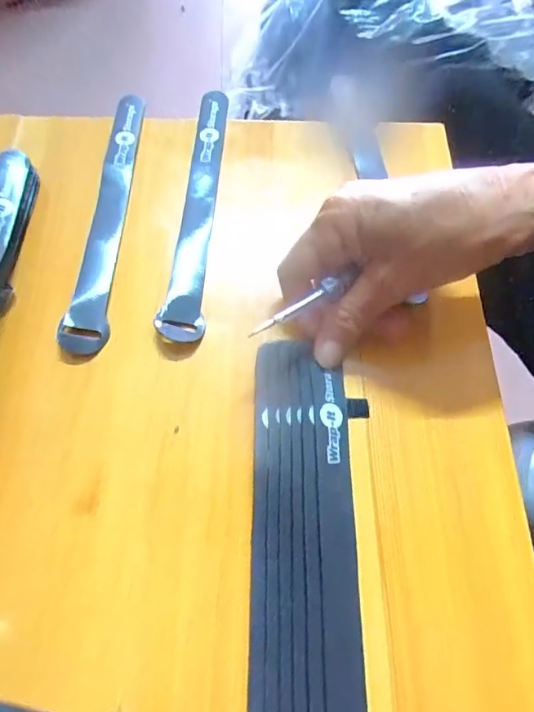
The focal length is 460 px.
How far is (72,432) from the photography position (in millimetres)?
239

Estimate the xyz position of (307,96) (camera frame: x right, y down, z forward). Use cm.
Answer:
(7.1, -45.3, 79.6)

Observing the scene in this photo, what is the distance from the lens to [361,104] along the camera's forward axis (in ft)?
2.649

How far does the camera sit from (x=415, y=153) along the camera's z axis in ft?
1.140

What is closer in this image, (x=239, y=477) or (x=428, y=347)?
(x=239, y=477)

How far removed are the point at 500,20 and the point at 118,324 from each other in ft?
2.823

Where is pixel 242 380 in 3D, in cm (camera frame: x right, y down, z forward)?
(-1.4, 1.3, 25.7)

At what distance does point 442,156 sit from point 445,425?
0.213 meters

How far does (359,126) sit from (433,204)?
75.9 cm

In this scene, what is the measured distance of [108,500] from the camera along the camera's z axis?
0.745ft

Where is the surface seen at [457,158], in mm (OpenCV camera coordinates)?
(368, -381, 890)

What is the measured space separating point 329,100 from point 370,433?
0.743 m

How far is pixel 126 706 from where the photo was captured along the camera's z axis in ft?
0.653

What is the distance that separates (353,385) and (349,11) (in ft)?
2.284

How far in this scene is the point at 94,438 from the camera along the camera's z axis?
23.9 centimetres

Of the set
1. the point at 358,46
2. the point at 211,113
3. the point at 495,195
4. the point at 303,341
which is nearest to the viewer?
the point at 495,195

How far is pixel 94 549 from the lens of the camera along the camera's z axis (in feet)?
0.712

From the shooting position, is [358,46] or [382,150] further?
[358,46]

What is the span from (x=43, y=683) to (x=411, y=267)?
24.2cm

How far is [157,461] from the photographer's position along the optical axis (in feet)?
0.777

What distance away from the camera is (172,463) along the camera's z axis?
237mm

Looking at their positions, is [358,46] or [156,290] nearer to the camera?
[156,290]

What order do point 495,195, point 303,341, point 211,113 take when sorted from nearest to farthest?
point 495,195, point 303,341, point 211,113
